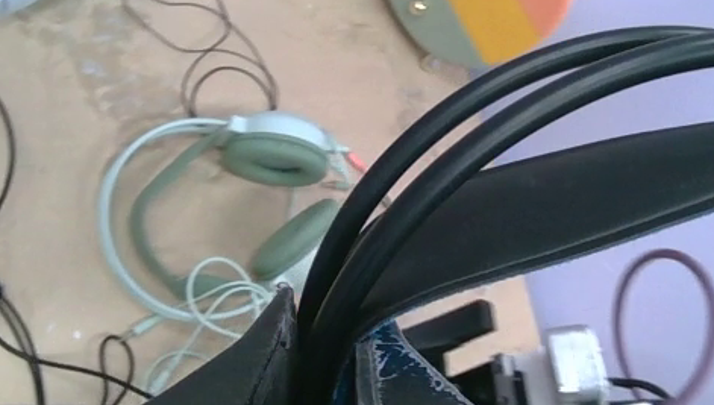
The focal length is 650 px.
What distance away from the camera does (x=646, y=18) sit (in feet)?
2.735

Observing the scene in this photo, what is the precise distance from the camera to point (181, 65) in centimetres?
65.4

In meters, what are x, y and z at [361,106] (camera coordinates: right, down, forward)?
(0.006, -0.119, 0.813)

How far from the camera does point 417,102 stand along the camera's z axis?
34.89 inches

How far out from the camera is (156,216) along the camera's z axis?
59.7 centimetres

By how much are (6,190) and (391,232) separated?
497mm

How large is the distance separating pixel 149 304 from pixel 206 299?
0.181 ft

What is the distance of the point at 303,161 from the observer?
0.613 metres

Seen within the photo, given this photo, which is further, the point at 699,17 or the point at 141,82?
the point at 699,17

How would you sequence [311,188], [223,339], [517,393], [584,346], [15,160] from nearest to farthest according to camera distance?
[584,346]
[517,393]
[15,160]
[223,339]
[311,188]

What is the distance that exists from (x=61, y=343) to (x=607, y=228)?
0.503 meters

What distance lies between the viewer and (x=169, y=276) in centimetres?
58.3

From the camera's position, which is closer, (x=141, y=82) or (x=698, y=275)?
(x=141, y=82)

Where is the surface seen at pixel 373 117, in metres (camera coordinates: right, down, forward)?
(0.021, -0.107, 0.822)

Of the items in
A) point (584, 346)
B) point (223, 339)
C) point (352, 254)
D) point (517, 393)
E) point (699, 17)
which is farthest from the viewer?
point (699, 17)

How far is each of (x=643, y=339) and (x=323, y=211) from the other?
51.8 cm

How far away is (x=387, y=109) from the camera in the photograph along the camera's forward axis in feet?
2.757

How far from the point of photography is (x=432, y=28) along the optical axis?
2.798 ft

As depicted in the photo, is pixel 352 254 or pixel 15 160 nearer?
pixel 352 254

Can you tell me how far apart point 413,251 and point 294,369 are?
29 mm

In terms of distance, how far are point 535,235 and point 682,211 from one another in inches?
1.04

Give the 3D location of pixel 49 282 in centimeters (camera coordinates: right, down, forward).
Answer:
(-24.5, 6.4, 52.3)

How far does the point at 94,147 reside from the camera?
57.4 centimetres
